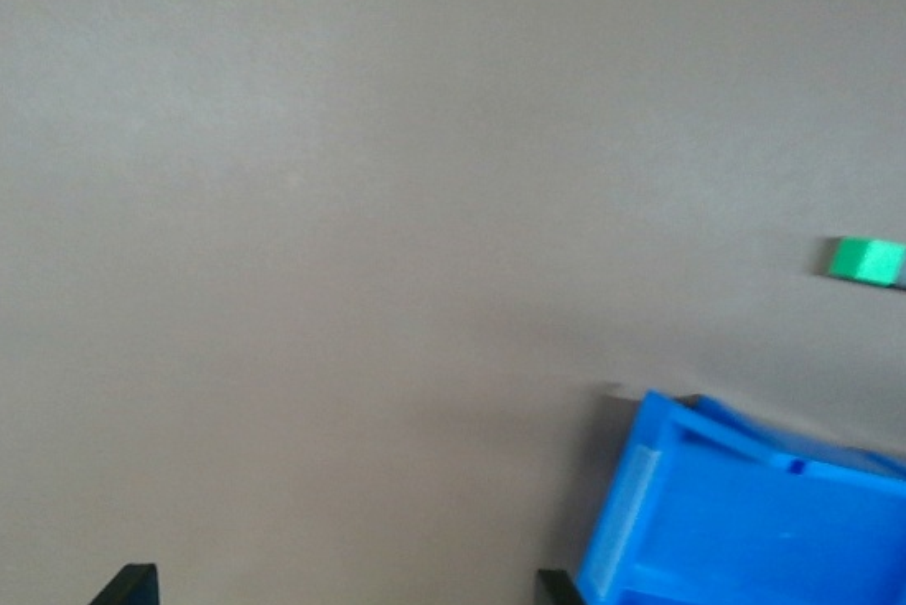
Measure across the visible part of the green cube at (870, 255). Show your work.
Real size ≈ 3.7 cm
Endpoints: (865, 283), (873, 239)
Size in the image = √((873 − 865)² + (283 − 239)²) = 45 px
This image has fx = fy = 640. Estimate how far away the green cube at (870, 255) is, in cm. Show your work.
Depth = focal length × real size ÷ size in the image = 640 × 3.7 ÷ 45 = 52.6 cm
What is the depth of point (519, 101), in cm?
55.2
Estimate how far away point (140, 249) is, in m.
0.59
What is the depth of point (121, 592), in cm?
13.3
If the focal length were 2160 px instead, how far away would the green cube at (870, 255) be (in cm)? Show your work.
Depth = focal length × real size ÷ size in the image = 2160 × 3.7 ÷ 45 = 177.6 cm
